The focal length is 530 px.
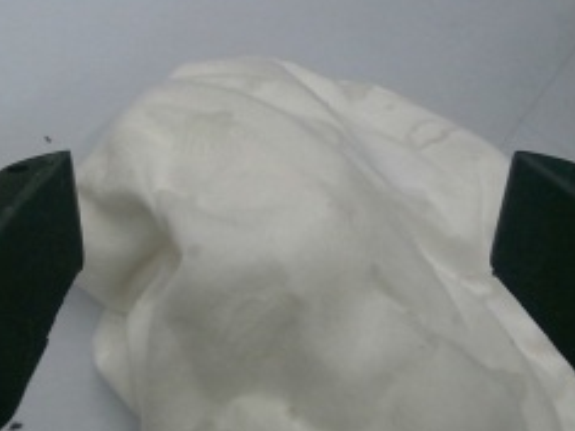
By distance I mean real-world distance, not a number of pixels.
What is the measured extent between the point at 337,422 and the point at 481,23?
25.3 centimetres

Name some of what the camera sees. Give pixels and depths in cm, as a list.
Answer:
- cloth (325, 332): 11.6 cm

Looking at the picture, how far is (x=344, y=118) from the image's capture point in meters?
0.194

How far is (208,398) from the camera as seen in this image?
11.7 centimetres

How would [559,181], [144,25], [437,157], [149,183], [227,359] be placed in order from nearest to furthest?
[559,181], [227,359], [149,183], [437,157], [144,25]

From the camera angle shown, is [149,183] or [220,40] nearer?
[149,183]

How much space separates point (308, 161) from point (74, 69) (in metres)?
0.144

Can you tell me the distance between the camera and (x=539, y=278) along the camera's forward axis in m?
0.094

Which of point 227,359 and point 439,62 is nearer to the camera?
point 227,359

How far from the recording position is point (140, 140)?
0.496 feet

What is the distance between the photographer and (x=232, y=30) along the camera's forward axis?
259 millimetres

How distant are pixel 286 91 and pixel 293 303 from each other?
0.300 feet

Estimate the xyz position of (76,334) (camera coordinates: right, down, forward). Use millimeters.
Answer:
(-72, 41, 175)

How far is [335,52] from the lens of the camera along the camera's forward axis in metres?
0.264

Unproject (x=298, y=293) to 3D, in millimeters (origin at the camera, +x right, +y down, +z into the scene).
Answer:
(2, 17, 117)

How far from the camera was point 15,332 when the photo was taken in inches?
2.98

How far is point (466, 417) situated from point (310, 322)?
4.0 cm

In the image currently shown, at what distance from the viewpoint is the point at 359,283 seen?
12.2 centimetres
